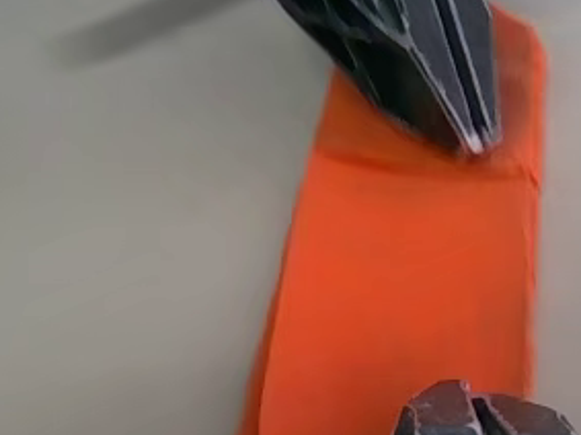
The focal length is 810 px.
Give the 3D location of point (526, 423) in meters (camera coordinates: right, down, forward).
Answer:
(0.023, 0.020, 0.076)

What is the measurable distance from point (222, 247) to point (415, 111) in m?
0.039

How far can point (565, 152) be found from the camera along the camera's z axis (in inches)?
5.26

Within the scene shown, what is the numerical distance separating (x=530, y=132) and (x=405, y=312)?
1.71 inches

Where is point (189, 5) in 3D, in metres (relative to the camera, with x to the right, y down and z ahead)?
(-0.020, -0.043, 0.179)

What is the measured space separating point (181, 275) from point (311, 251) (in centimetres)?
2.1

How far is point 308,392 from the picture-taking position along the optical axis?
111mm

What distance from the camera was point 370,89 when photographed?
14.3 centimetres

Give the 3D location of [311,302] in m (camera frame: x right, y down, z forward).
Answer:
(0.003, 0.013, 0.122)

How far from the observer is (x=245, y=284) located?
12.8cm

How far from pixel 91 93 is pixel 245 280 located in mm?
59

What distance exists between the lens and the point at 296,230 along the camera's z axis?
0.436 ft

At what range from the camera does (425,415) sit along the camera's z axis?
0.261 feet

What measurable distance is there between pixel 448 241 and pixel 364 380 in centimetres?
2.9

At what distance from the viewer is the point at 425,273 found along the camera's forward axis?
0.121 metres

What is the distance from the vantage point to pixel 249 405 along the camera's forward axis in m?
0.113

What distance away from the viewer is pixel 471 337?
0.111 metres
